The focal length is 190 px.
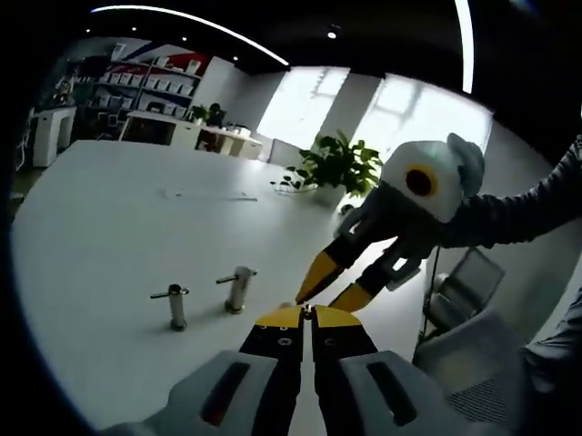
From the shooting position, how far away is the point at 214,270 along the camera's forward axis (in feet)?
0.869

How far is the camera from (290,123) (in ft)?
11.510

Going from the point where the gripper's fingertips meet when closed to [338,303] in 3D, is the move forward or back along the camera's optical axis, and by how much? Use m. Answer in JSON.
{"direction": "forward", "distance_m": 0.022}

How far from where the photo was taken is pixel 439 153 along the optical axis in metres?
0.112

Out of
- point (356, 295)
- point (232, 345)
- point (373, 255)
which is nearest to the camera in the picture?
point (356, 295)

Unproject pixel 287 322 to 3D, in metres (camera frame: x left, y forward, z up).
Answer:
(0.008, 0.088, -0.051)

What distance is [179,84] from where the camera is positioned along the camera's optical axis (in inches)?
122.19

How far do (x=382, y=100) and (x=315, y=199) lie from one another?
2.548 meters

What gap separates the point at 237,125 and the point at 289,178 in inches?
140.97

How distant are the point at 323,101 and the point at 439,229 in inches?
144.31

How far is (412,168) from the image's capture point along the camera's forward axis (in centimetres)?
12.3

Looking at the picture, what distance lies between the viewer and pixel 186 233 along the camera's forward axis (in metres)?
0.305

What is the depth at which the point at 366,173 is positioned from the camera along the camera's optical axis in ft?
2.698

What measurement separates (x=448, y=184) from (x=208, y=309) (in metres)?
0.277

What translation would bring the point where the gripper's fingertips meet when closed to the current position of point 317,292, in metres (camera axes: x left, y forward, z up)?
(-0.009, 0.040, -0.001)

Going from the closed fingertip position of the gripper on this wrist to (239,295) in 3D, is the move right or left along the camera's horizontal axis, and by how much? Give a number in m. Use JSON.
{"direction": "left", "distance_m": 0.077}

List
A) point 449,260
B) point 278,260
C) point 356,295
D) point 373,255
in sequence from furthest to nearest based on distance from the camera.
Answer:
point 449,260 > point 373,255 > point 278,260 > point 356,295

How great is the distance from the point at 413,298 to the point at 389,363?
1.620 ft

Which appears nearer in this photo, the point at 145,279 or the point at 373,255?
the point at 145,279

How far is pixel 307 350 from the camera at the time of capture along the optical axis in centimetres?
20.6

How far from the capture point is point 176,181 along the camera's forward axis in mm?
467

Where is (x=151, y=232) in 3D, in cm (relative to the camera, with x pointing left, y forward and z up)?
(25.9, 25.5, -1.9)

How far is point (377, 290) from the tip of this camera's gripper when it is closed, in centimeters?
6.1

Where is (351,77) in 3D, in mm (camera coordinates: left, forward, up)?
(-818, 2509, 2429)

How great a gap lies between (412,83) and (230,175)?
3094 mm

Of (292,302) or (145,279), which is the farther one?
(292,302)

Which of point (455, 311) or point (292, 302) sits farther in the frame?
point (455, 311)
